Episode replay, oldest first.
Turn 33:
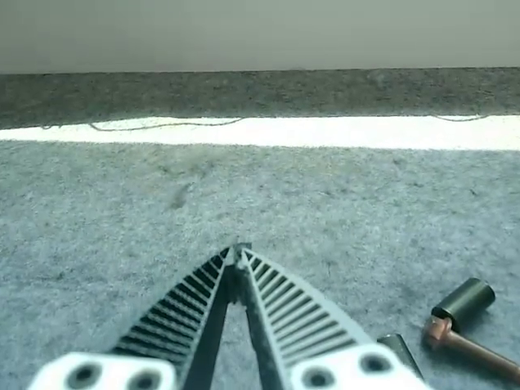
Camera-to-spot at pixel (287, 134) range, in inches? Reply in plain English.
About 13.9 inches.
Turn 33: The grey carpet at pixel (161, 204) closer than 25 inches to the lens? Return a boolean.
True
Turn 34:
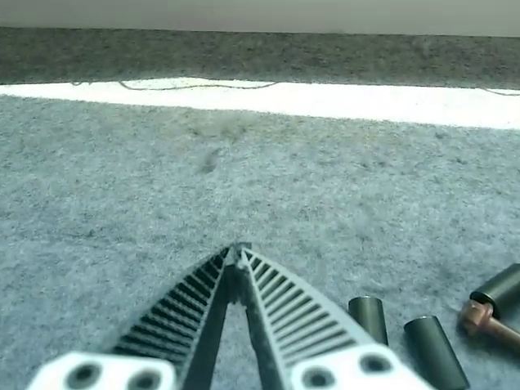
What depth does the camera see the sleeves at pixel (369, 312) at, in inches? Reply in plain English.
7.5 inches or so.
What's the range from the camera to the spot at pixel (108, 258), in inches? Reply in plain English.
Estimated at 9.2 inches.
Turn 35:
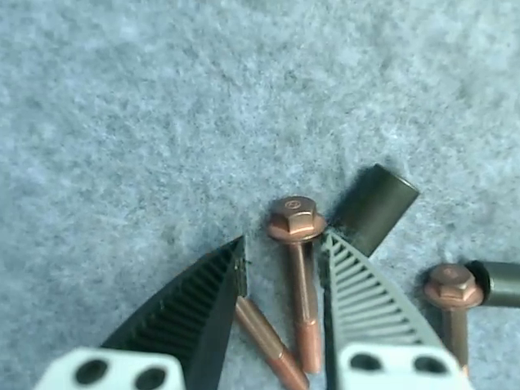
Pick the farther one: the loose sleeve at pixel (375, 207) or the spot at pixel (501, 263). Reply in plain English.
Probably the spot at pixel (501, 263).
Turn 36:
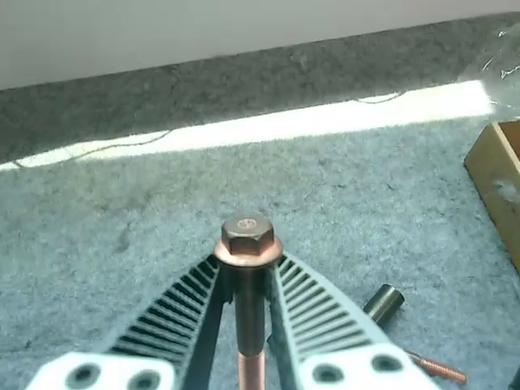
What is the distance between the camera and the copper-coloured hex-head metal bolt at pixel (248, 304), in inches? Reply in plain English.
About 4.7 inches from the camera.
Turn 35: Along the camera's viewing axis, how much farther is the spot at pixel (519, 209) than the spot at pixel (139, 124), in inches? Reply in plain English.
Roughly 1.3 inches farther from the camera.
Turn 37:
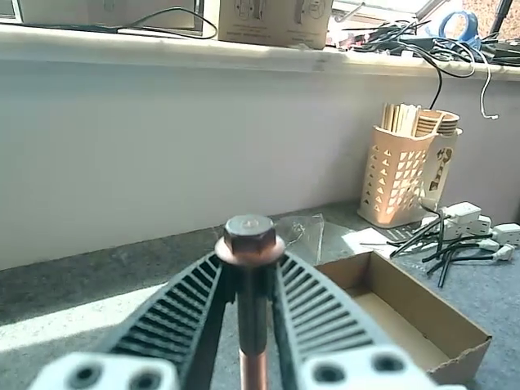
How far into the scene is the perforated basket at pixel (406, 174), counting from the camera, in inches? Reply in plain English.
It's 24.4 inches away.
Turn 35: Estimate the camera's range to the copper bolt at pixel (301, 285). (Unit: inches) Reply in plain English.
It's 5.2 inches away.
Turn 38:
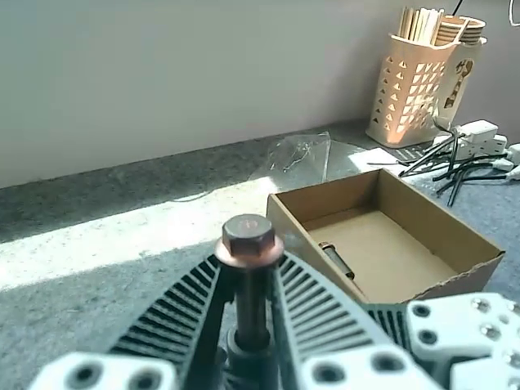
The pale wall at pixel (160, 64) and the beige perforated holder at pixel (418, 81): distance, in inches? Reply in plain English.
Approximately 14.8 inches.
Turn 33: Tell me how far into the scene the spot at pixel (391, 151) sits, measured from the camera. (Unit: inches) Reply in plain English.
Approximately 13.0 inches.
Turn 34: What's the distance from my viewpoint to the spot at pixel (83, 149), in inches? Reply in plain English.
11.9 inches from the camera.
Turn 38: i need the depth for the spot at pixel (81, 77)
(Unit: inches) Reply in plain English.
The spot at pixel (81, 77) sits about 16.3 inches away.
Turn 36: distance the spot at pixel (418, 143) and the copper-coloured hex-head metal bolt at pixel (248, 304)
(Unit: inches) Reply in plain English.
Roughly 11.2 inches.
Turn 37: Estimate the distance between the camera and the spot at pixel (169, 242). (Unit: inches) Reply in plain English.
It's about 20.8 inches away.
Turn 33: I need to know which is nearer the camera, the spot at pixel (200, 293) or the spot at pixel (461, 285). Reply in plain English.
The spot at pixel (200, 293) is the nearer one.
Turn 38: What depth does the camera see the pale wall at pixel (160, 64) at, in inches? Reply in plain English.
That's 17.8 inches.
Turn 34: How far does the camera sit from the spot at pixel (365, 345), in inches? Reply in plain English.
3.2 inches from the camera.
